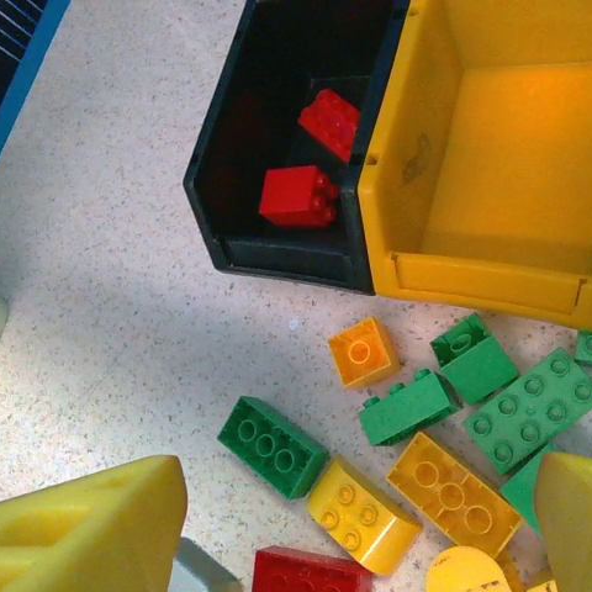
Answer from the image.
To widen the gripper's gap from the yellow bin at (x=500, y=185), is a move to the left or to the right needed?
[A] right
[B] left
B
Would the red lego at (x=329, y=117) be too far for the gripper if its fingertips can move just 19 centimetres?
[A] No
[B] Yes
B
